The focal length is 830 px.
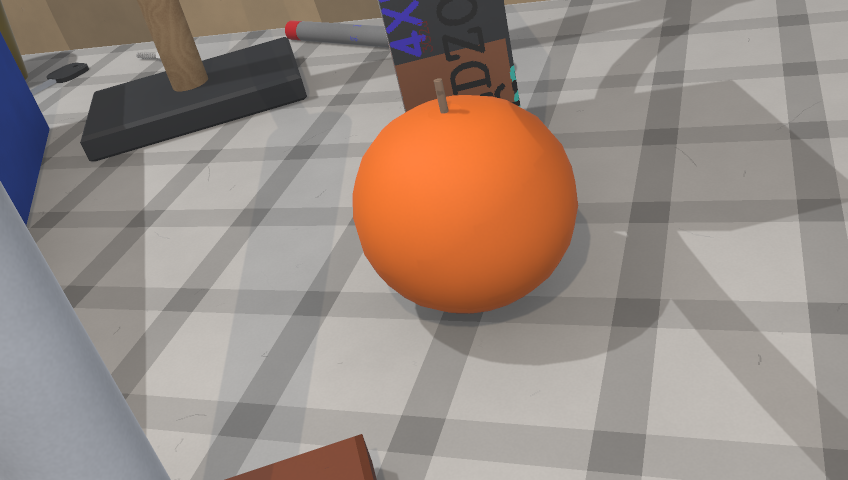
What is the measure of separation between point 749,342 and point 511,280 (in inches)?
2.71

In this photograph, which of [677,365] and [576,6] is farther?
[576,6]

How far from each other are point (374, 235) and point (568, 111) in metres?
0.161

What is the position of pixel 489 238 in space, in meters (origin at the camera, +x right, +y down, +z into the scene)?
(0.018, 0.000, 0.231)

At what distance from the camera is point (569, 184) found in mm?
247

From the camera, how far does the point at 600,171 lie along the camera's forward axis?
325mm

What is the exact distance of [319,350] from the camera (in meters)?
0.271

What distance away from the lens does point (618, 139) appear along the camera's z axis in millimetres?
342

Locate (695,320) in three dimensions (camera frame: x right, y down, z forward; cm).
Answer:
(8.0, 2.4, 24.6)

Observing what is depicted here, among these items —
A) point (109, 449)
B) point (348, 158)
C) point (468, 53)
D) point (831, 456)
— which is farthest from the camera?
point (348, 158)

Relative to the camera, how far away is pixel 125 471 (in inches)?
5.59

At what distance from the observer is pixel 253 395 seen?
259mm

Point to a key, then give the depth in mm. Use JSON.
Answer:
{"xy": [62, 75], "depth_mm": 563}

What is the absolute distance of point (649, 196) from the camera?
0.304m

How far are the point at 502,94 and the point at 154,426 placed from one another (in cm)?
15.7

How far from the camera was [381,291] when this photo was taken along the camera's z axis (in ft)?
0.952

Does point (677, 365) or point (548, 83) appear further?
point (548, 83)

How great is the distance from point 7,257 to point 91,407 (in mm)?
30
